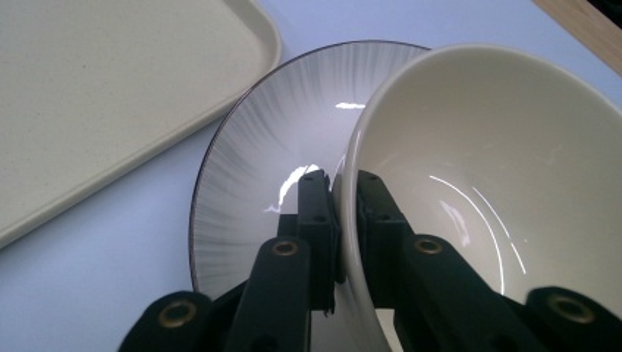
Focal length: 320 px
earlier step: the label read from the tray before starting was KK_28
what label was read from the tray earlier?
KK_28
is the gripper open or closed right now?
it's closed on the rim of the bowl.
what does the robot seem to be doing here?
it seems to be moving a bowl onto or off a plate.
Relative to point (x=370, y=275), how far back does the bowl at (x=499, y=162) sit? Answer in cm. No need to be exact. Say it as you would aloud.
seven centimetres
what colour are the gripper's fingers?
black
